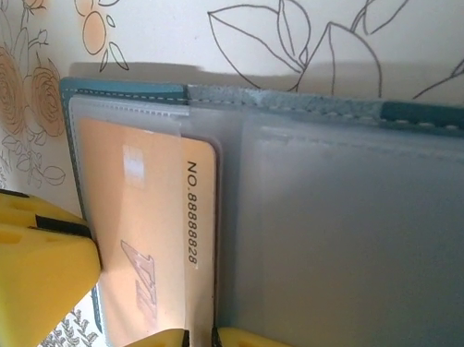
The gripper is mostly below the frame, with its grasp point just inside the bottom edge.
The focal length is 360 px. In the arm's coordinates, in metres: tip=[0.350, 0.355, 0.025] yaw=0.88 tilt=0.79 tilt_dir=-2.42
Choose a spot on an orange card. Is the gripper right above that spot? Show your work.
Orange card: at (148, 216)
Going straight down, the gripper lands at: (206, 340)
Error right in the image ≈ -0.021 m
Error up in the image ≈ 0.030 m
Image right, in the arm's axes = (cos(yaw), sin(yaw)) = (cos(0.88), sin(0.88)) = (0.637, 0.771)
Image up, in the arm's axes = (-sin(yaw), cos(yaw)) = (-0.771, 0.637)
Move = error right × image right + error up × image up = -0.021 × (0.637, 0.771) + 0.030 × (-0.771, 0.637) = (-0.037, 0.003) m
Goal = tip + move = (0.350, 0.355) + (-0.037, 0.003) = (0.313, 0.358) m
Distance to move = √((-0.037)² + 0.003²) = 0.037 m
Lined up (within 0.02 m)? 0.037 ≥ 0.02, so no
